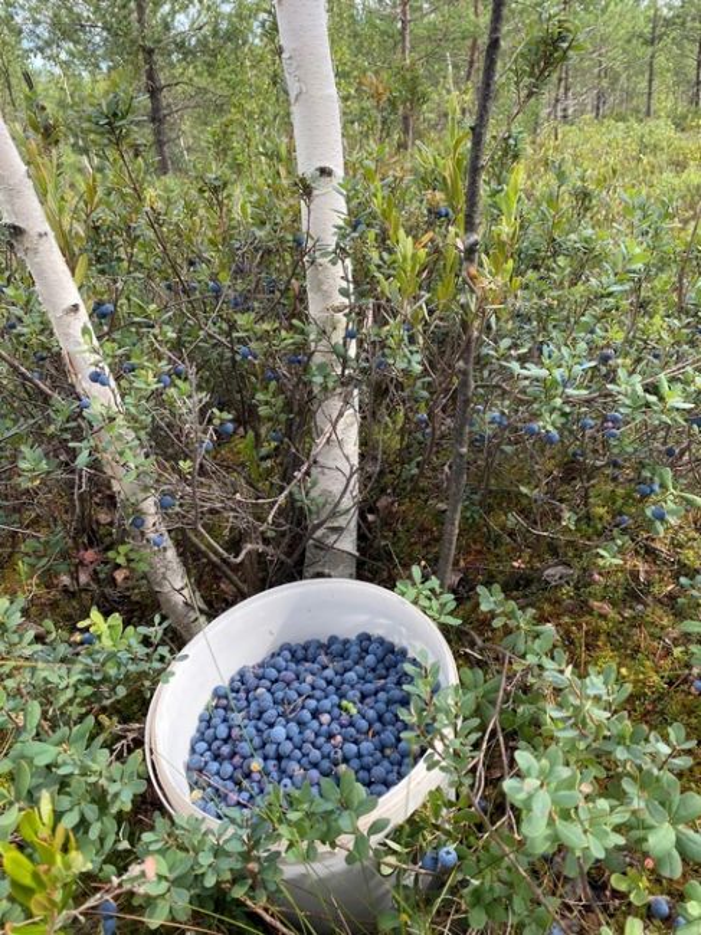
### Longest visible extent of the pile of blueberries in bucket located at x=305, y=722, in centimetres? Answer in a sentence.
The object referred to as the pile of blueberries in bucket located at x=305, y=722 is roughly 20.9 centimetres long.

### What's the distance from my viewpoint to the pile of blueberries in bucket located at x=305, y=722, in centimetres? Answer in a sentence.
The distance between the lens and the pile of blueberries in bucket located at x=305, y=722 is 72.1 centimetres.

